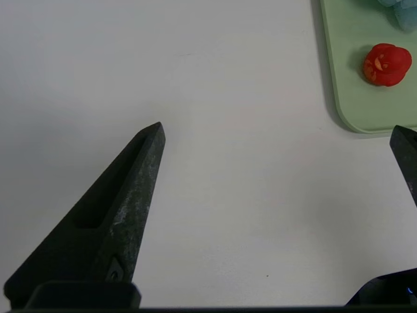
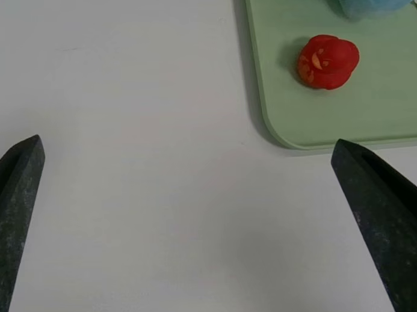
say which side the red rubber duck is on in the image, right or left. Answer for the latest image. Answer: right
